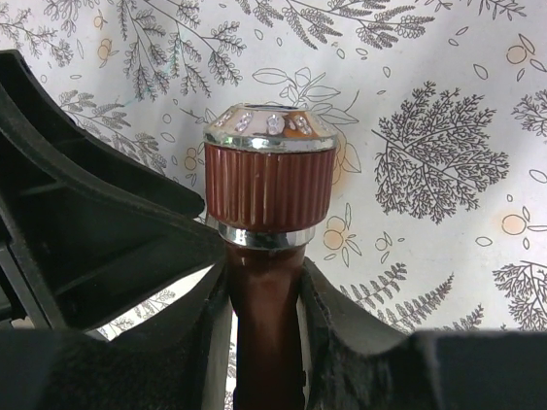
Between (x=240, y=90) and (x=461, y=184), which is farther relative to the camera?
(x=240, y=90)

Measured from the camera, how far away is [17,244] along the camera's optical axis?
12.4cm

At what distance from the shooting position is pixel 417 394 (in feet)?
0.114

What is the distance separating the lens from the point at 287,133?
0.095 metres

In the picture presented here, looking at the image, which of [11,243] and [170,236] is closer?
[11,243]

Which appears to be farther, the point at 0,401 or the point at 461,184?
the point at 461,184

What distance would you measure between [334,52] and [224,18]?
0.068m

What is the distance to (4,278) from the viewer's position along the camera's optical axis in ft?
0.446

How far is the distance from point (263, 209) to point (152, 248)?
82 mm

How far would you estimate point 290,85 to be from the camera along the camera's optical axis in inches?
7.95

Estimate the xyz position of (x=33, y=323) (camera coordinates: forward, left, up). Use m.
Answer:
(0.138, 0.090, -0.044)

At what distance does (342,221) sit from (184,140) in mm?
107

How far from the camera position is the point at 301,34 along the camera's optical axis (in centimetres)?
19.8

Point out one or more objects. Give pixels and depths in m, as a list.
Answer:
- dark red-brown faucet (268, 302): 0.111 m
- ribbed knob (268, 181): 0.096 m

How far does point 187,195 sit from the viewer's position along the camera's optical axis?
0.218 metres

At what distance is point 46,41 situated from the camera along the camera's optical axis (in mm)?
271

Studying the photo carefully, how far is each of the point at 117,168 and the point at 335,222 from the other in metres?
0.116

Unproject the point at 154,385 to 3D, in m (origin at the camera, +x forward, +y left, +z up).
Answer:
(0.050, 0.016, -0.024)
